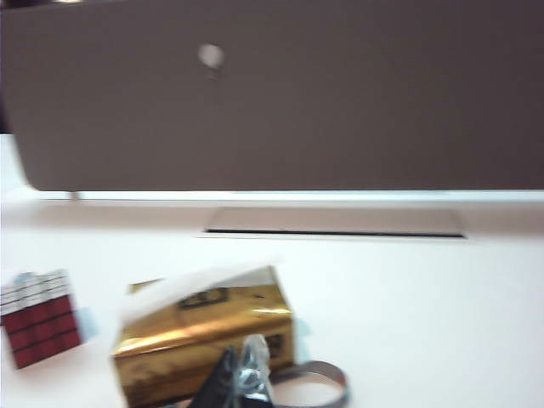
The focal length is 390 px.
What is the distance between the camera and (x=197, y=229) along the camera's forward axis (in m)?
0.605

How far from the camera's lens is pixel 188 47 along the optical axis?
60.5cm

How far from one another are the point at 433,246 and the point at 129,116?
0.528 metres

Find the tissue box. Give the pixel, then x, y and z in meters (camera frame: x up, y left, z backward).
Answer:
(204,332), at (-0.097, 0.054, -0.288)

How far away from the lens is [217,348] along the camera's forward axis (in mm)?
289

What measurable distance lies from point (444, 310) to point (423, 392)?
11.1 centimetres

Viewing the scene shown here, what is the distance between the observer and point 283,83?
0.602m

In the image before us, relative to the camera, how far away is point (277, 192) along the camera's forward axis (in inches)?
26.95

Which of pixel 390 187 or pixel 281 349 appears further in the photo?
pixel 390 187

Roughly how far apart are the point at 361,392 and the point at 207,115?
1.592ft

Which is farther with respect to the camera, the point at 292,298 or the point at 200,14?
the point at 200,14

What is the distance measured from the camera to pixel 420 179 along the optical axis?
626 mm

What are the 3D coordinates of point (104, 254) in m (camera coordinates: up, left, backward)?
(-0.073, 0.242, -0.543)

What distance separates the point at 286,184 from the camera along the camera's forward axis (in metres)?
0.667

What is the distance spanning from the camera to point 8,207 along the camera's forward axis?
2.449 ft

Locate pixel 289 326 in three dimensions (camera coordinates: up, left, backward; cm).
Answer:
(-9.6, -1.0, -30.0)

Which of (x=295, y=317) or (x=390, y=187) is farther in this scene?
(x=390, y=187)

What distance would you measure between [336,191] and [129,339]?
447 millimetres
